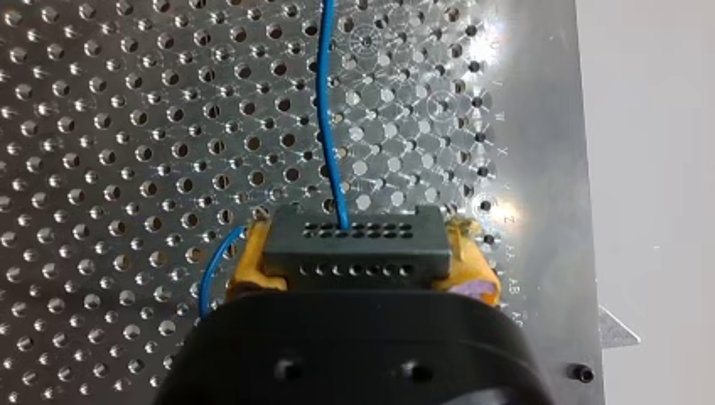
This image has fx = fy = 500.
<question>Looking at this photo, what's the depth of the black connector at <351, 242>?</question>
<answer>I'd estimate 11.7 cm.</answer>
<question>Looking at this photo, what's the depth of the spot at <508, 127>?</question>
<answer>I'd estimate 29.5 cm.</answer>
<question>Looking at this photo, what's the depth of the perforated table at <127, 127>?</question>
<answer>I'd estimate 28.4 cm.</answer>
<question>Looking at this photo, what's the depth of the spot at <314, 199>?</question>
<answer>I'd estimate 29.2 cm.</answer>
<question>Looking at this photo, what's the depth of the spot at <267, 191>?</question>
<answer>I'd estimate 29.0 cm.</answer>
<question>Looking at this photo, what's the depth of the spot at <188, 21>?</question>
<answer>I'd estimate 28.2 cm.</answer>
